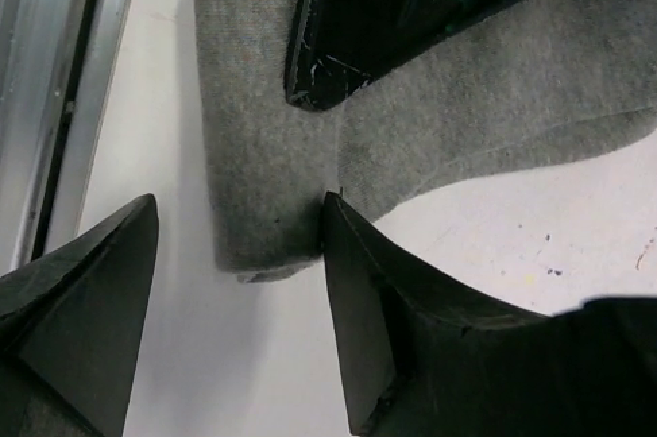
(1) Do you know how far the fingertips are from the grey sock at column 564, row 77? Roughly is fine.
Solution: Approximately 0.12 metres
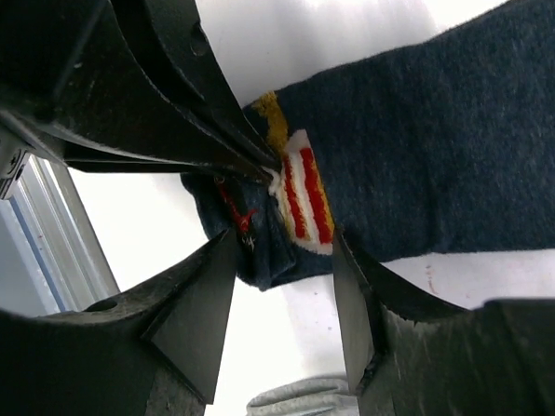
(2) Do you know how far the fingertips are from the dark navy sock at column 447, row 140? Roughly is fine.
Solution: Approximately 0.07 metres
